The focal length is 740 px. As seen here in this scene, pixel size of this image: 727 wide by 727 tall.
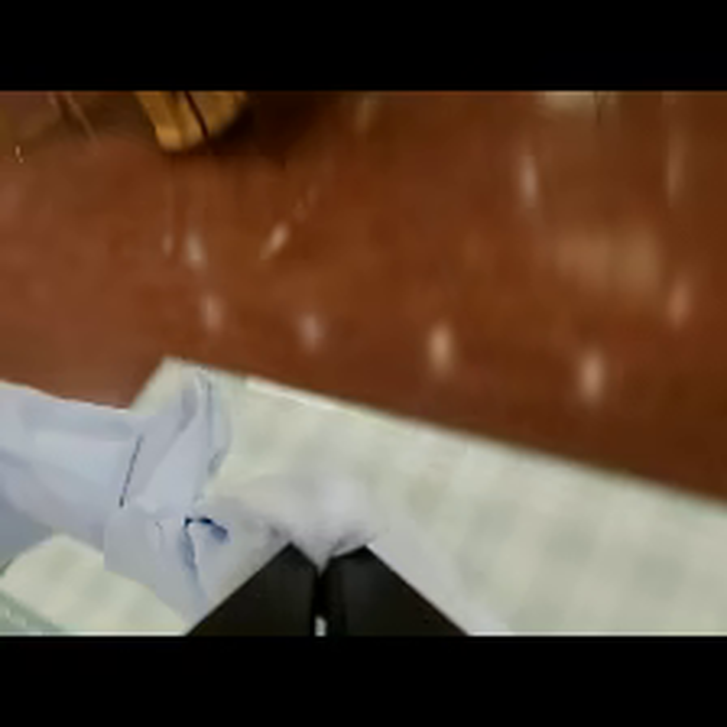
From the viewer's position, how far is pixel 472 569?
0.706 metres

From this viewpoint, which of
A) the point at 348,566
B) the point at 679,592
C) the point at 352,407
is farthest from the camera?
the point at 352,407

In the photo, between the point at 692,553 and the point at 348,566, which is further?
the point at 692,553

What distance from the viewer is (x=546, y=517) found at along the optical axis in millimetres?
707

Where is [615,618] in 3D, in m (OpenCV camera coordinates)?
(0.256, 0.183, 0.637)

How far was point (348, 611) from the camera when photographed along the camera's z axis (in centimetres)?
14.9

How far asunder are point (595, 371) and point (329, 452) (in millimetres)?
301

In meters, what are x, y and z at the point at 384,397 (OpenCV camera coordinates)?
(0.080, -0.007, 0.866)

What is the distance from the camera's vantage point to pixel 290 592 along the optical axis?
0.490 ft

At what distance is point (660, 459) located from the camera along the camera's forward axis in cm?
70.9

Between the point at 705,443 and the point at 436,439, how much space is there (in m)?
0.259

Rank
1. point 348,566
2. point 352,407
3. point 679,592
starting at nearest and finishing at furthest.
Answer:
point 348,566, point 679,592, point 352,407

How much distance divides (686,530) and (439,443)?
0.252 meters

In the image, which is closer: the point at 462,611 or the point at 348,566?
the point at 348,566

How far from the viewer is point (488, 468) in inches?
30.08

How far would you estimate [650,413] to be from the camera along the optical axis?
742mm

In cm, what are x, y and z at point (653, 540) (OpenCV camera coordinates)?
(29.9, 12.1, 66.0)

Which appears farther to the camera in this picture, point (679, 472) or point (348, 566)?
point (679, 472)

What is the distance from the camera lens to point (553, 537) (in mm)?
694

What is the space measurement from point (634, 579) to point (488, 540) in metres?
0.132

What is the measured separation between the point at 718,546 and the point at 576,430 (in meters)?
0.173

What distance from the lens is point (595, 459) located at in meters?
0.732

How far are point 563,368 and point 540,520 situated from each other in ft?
0.620
